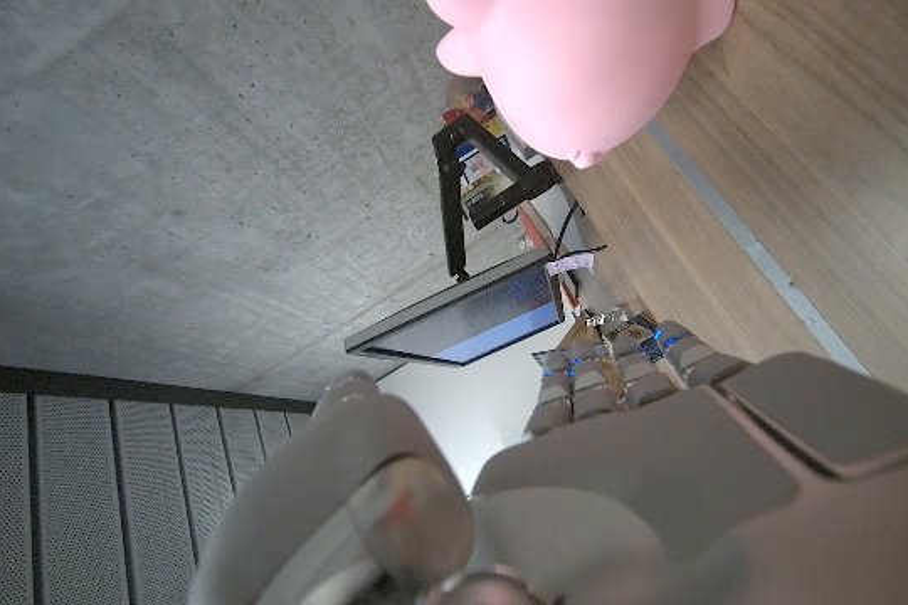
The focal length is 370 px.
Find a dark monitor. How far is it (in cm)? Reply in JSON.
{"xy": [449, 316], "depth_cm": 65.3}
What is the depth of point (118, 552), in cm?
115.6
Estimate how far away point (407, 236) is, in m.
1.488
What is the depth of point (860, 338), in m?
0.210
